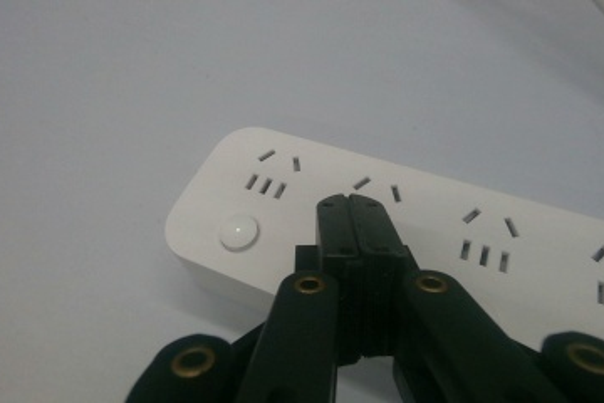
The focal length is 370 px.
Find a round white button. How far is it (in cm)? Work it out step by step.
Position in the image: (237, 232)
Endpoints: (220, 233), (259, 233)
Span in pixels = 259 − 220 = 39 px
True span ≈ 1.4 cm
Distance = focal length × true span / span in pixels = 370 × 1.4 / 39 = 13.3 cm
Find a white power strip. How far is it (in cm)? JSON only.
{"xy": [420, 227], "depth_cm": 13.4}
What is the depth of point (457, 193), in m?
0.140
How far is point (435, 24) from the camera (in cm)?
24.9
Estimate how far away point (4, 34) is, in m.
0.282
